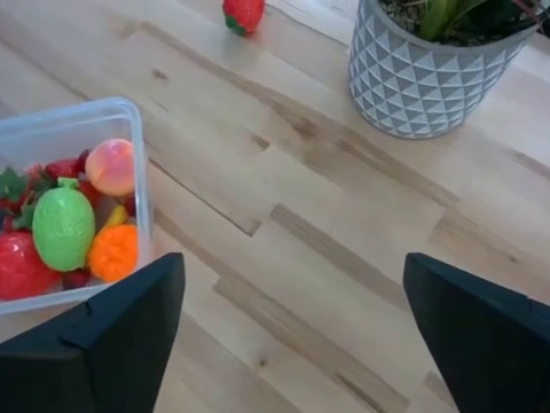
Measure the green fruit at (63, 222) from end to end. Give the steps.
Physical size ≈ 8.2 cm
Edge pixels: (63, 178), (63, 271)
Apparent size = 271 − 178 = 93 px
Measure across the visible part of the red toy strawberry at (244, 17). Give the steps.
Physical size ≈ 3.7 cm
Edge pixels: (226, 17), (260, 17)
Apparent size = 260 − 226 = 34 px
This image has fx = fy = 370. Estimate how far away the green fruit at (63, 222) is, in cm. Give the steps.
Distance = focal length × physical size / apparent size = 370 × 8.2 / 93 = 32.6 cm
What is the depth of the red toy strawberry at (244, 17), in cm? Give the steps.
Distance = focal length × physical size / apparent size = 370 × 3.7 / 34 = 40.3 cm
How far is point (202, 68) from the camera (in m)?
0.415
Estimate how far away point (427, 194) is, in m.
0.348
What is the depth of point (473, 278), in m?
0.087
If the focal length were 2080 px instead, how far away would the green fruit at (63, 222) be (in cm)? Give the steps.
Distance = focal length × physical size / apparent size = 2080 × 8.2 / 93 = 183.4 cm
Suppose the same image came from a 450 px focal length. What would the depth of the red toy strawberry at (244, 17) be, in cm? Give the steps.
Distance = focal length × physical size / apparent size = 450 × 3.7 / 34 = 49.0 cm
